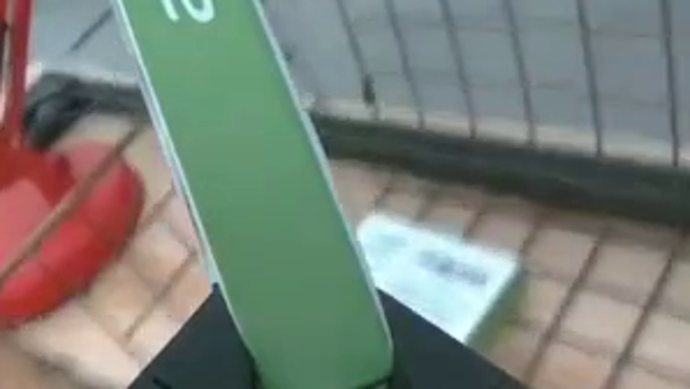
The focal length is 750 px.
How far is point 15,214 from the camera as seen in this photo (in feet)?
1.600

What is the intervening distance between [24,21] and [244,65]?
16.17 inches

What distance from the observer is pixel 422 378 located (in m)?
0.078

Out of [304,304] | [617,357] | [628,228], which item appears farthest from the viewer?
[628,228]

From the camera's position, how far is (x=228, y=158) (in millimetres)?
84

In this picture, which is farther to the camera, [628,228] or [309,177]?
[628,228]

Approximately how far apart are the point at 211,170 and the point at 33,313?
411mm

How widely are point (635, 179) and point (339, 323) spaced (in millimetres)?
274

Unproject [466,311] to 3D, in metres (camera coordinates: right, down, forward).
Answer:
(0.046, 0.046, 0.309)

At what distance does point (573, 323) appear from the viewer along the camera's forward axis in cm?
31.3

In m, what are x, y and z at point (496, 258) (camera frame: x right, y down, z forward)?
(0.060, 0.026, 0.323)

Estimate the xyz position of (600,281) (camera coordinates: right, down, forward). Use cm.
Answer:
(10.0, 3.5, 32.1)

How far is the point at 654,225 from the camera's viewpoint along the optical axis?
328 millimetres

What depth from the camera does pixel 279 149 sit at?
0.279 ft

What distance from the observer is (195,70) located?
8.6cm

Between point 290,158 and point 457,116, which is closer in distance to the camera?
point 290,158

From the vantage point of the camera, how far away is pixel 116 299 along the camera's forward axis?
0.431 m

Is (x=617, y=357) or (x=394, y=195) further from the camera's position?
(x=394, y=195)

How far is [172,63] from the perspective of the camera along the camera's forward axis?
8.5cm

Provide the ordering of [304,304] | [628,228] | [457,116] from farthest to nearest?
[457,116]
[628,228]
[304,304]

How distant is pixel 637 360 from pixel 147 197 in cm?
31.2

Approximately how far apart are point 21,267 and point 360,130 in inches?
8.92

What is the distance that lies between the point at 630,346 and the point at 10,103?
1.200ft
